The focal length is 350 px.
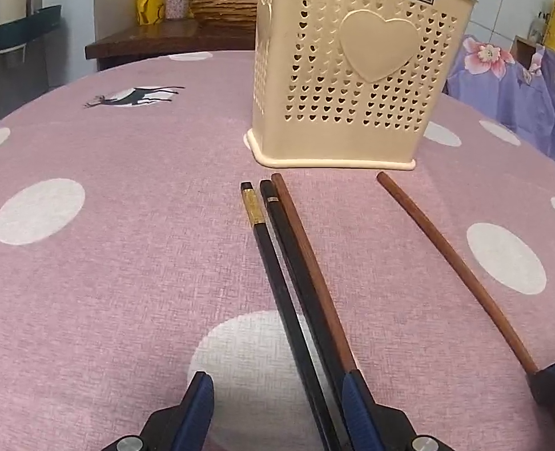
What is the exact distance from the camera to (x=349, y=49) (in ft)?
0.65

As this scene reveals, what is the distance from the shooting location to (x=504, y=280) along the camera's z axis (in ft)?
0.62

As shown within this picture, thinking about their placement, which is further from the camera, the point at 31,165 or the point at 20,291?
the point at 31,165

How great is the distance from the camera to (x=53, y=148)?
25.7 centimetres

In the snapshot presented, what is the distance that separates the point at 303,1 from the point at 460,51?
2.420 feet

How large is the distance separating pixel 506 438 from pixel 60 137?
38.7 centimetres

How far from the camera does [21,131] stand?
289 mm

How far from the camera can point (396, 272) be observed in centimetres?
18.1

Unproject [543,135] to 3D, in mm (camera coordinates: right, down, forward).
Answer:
(716, -287, 737)

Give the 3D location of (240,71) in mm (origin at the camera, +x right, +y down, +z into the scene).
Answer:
(-49, -213, 444)

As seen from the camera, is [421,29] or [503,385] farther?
[421,29]

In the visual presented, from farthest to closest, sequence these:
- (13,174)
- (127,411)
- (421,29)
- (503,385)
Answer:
(13,174), (421,29), (503,385), (127,411)

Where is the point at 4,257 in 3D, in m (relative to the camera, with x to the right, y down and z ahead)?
(-0.159, 0.010, 0.159)

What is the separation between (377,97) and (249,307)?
0.552 feet

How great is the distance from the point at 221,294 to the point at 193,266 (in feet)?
0.07

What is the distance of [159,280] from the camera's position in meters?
0.16

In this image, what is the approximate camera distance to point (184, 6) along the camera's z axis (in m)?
0.89

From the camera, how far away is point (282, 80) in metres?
0.21

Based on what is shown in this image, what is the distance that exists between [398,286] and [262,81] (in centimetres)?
15.5

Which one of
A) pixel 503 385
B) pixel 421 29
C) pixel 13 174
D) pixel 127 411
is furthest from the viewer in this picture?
pixel 13 174

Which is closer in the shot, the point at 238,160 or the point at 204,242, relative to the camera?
the point at 204,242

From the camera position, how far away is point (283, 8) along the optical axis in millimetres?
175
